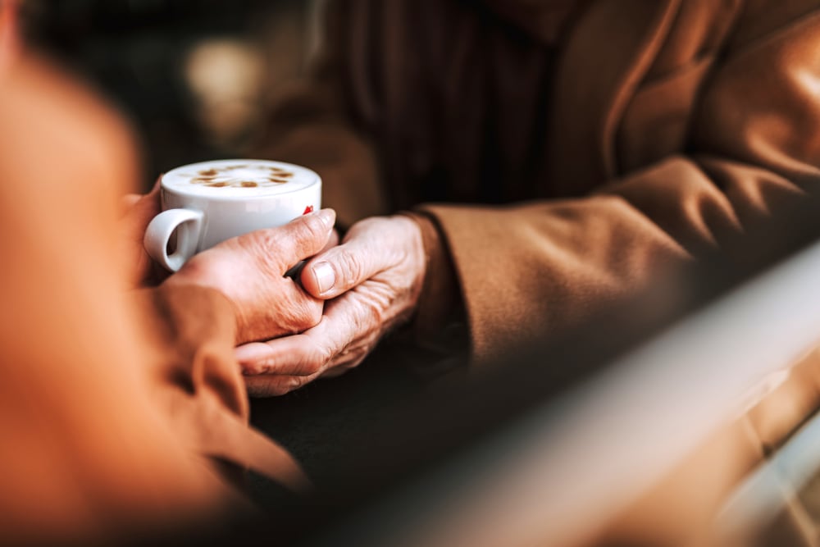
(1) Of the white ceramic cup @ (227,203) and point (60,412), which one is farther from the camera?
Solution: the white ceramic cup @ (227,203)
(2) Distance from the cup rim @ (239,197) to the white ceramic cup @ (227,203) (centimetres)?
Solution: ~0.8 centimetres
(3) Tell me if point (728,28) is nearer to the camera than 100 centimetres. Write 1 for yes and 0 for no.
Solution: 1
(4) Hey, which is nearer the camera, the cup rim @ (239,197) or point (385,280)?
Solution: the cup rim @ (239,197)
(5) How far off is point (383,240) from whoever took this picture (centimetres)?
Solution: ~59.2 centimetres
